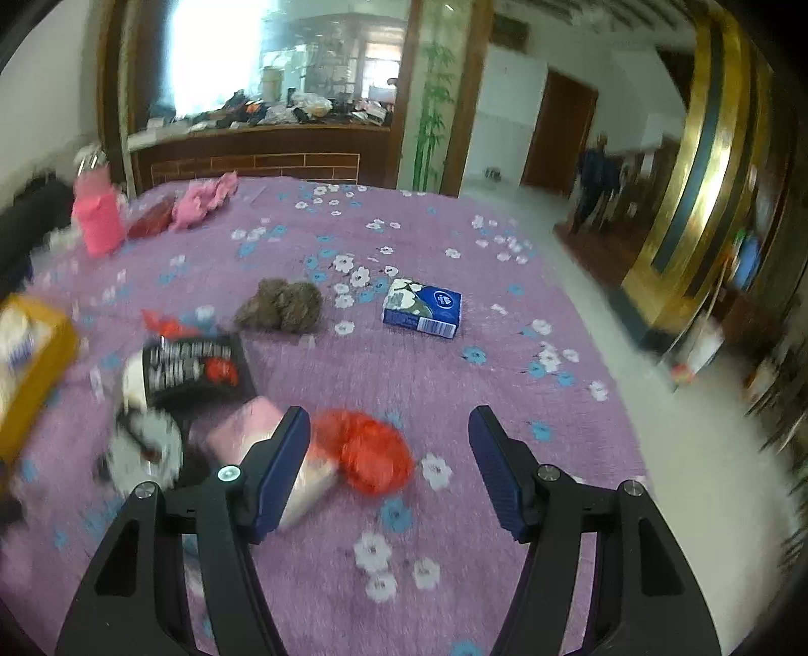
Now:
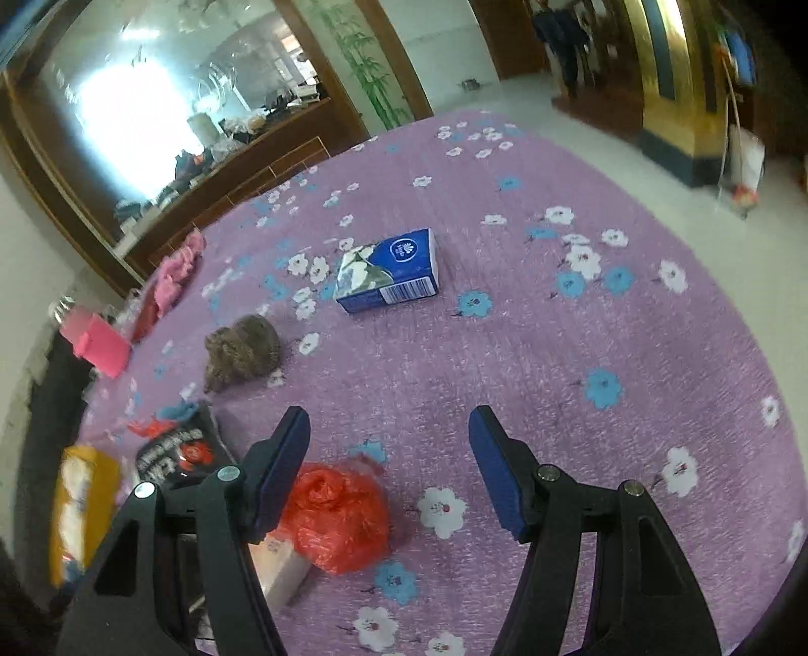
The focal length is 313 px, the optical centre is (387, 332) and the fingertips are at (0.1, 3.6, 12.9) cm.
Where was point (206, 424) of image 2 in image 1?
[235, 349]
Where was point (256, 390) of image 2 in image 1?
[287, 342]
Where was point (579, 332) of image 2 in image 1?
[533, 397]
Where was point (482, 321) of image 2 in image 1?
[478, 367]
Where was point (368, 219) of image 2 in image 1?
[406, 260]
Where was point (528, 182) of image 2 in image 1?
[529, 295]
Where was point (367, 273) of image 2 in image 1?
[414, 302]
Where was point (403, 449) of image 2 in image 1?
[414, 424]
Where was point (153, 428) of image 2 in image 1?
[174, 327]
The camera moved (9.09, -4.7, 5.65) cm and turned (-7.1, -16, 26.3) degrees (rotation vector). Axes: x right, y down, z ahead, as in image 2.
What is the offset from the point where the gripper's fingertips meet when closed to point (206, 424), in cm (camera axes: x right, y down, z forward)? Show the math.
Match in image 1: (235, 349)
Lens distortion: too large to triangulate
Depth ≈ 19.4 cm
Right of the camera ≈ -13.3 cm
Down from the camera ≈ 6.8 cm
From the fingertips = (right, down, depth) - fingertips = (-13.3, 6.8, 19.4) - (0.1, 3.6, 12.9) = (-13.4, 3.2, 6.5) cm
Between the fingers? no
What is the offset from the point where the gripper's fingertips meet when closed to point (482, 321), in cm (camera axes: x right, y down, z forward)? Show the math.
Match in image 1: (478, 367)
Lens distortion: small
Corrected for the turn = (478, 367) rotated by (7.1, 16, -26.3) degrees = (579, 260)
Shift in x = 579 - 482 = 97 px
Pixels from centre = 579 - 387 = 192 px
Depth = (focal length × move right - pixels from centre × move ahead) / shift = (313 × 9.09 - 192 × 5.65) / 97 = (2845.17 - 1084.8) / 97 = 1760.37 / 97 = 18.1 cm
Right of the camera ≈ 5.7 cm
Down from the camera ≈ -0.6 cm
From the fingertips = (right, down, depth) - fingertips = (5.7, -0.6, 18.1) - (0.1, 3.6, 12.9) = (5.6, -4.2, 5.2) cm
Between the fingers? no
